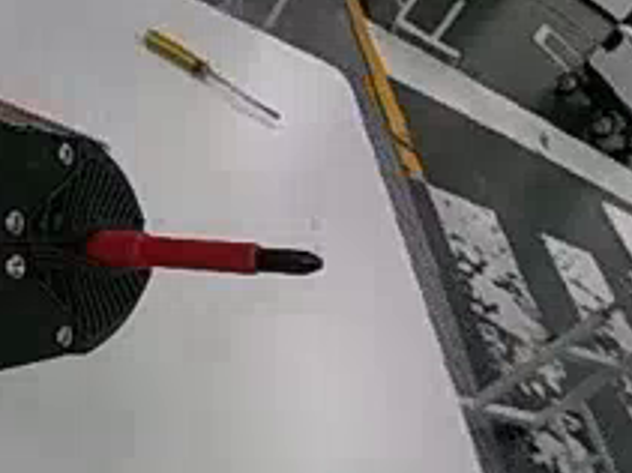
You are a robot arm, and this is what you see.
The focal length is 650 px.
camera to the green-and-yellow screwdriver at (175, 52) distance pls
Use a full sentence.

From the viewpoint of this photo, the green-and-yellow screwdriver at (175, 52) is 76.8cm away.

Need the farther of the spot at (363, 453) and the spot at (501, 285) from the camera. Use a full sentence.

Comparing the spot at (501, 285) and the spot at (363, 453), the more distant object is the spot at (501, 285).

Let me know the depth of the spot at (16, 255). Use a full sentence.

Judging by eye, the spot at (16, 255) is 16.3cm from the camera.

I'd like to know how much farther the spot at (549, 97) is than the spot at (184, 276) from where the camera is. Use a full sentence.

Subtracting the depth of the spot at (184, 276) from that of the spot at (549, 97) gives 409.4cm.

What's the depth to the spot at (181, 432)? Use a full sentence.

The camera sees the spot at (181, 432) at a depth of 46.4cm.

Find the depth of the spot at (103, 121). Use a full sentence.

Relative to the camera, the spot at (103, 121) sits at a depth of 63.7cm.

